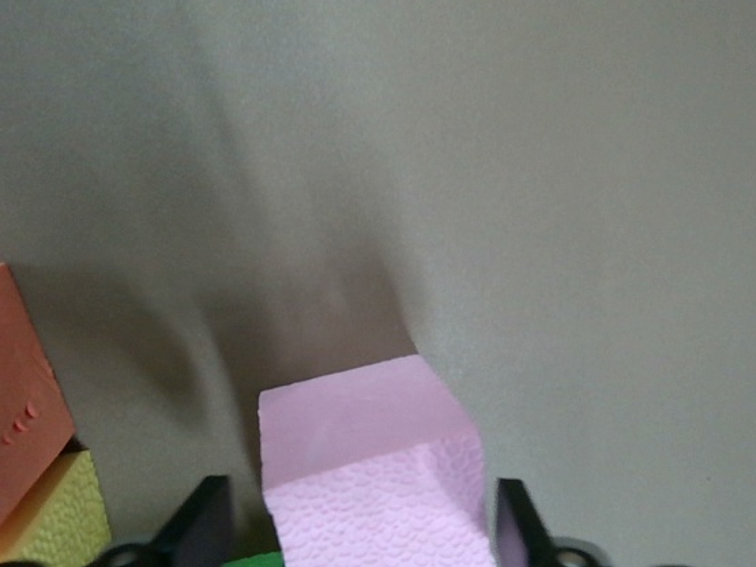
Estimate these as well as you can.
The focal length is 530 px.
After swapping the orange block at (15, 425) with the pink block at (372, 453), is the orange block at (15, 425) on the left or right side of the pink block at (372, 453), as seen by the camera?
Right.
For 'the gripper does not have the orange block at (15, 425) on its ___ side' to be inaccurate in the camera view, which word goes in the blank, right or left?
Left.
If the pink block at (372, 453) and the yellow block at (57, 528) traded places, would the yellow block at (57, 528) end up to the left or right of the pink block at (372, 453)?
Right.
